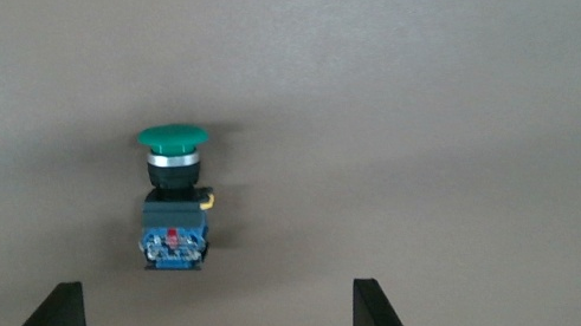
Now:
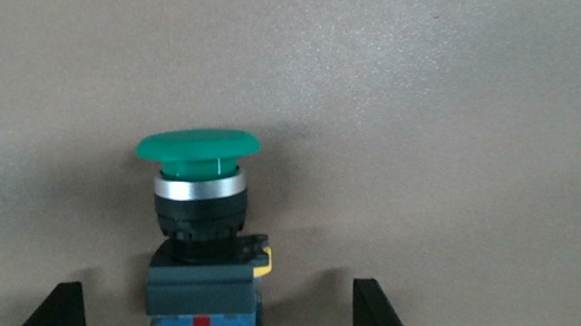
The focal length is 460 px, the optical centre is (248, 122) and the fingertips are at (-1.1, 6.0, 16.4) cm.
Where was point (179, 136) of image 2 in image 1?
[161, 129]
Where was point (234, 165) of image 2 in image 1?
[193, 148]
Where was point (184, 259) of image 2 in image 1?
[163, 198]
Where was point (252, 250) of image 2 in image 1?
[201, 195]
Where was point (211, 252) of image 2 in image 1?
[178, 194]
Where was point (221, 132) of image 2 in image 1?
[187, 128]
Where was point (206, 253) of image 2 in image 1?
[175, 195]
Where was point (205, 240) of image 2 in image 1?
[174, 188]
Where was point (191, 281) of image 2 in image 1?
[167, 210]
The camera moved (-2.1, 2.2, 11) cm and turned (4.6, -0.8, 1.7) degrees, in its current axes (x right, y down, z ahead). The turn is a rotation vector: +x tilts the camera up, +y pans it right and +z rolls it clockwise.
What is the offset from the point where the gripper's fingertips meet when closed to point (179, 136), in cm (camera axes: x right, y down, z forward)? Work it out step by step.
Same point in image 1: (161, 129)
Lens distortion: small
With the camera's turn undone = (161, 129) rotated by (-4.6, 0.8, -1.7) degrees = (168, 168)
Parallax in y = 168 - 136 = 32 px
Pixels from centre = 168 - 122 = 46 px
Depth = (focal length · move down - pixels from centre · move ahead) / parallax = (460 · 2.2 - 46 · 11) / 32 = (1012 - 506) / 32 = 506 / 32 = 15.8 cm
Right of the camera = (x - centre x) · depth / focal length = (179 - 248) · 15.8 / 460 = -2.4 cm
Down from the camera = (y - centre y) · depth / focal length = (136 - 122) · 15.8 / 460 = 0.5 cm
From the fingertips = (right, down, depth) - fingertips = (-2.4, 0.5, 15.8) - (-1.1, 6.0, 16.4) = (-1.3, -5.5, -0.6) cm
Between the fingers? no
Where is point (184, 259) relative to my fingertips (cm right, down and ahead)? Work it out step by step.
Same point in image 1: (163, 198)
Lens distortion: small
With the camera's turn undone = (163, 198) rotated by (-4.6, 0.8, -1.7) degrees = (171, 239)
Parallax in y = 239 - 259 = -20 px
Pixels from centre = 239 - 122 = 117 px
Depth = (focal length · move down - pixels from centre · move ahead) / parallax = (460 · 2.2 - 117 · 11) / (-20) = (1012 - 1287) / (-20) = -275 / (-20) = 13.8 cm
Right of the camera = (x - centre x) · depth / focal length = (184 - 248) · 13.8 / 460 = -1.9 cm
Down from the camera = (y - centre y) · depth / focal length = (259 - 122) · 13.8 / 460 = 4.1 cm
From the fingertips = (right, down, depth) - fingertips = (-1.9, 4.1, 13.8) - (-1.1, 6.0, 16.4) = (-0.8, -1.9, -2.6) cm
Between the fingers? no
